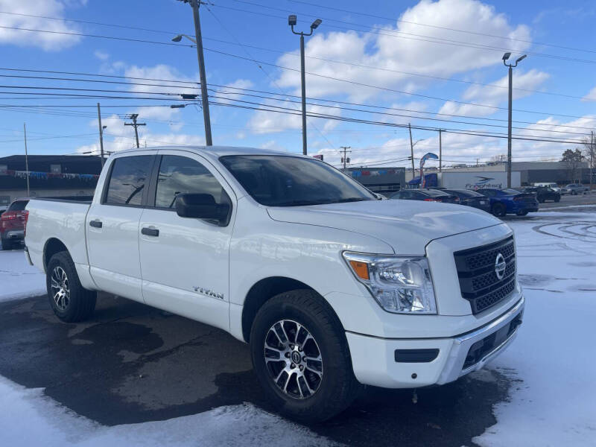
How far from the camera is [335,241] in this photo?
2.89 m

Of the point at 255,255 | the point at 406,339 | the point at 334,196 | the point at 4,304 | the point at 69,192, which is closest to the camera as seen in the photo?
the point at 406,339

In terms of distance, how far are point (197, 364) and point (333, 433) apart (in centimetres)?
165

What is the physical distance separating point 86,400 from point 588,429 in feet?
11.3

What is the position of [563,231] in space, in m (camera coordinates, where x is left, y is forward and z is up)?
(-7.71, 13.59, -0.23)

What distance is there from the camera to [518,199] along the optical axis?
20781mm

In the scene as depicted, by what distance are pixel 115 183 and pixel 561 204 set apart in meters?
34.9

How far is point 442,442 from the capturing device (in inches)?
113

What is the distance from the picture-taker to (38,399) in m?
3.53

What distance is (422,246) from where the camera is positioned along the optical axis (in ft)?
9.07

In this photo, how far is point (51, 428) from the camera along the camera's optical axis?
3.09 m

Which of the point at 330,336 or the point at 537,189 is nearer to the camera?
the point at 330,336

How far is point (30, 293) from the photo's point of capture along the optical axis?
7082 millimetres

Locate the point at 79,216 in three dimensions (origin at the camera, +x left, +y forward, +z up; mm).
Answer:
(2404, 5148, 78)

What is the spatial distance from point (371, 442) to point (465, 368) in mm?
743

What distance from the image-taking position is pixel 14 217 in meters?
13.9

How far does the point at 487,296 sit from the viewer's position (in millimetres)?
3049

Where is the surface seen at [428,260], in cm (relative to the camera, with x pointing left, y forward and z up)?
(-76, 274, -22)

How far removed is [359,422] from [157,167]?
2.89m

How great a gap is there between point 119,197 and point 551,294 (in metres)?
5.34

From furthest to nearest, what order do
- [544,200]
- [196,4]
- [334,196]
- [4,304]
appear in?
[544,200]
[196,4]
[4,304]
[334,196]

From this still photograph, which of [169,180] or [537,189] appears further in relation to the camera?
[537,189]
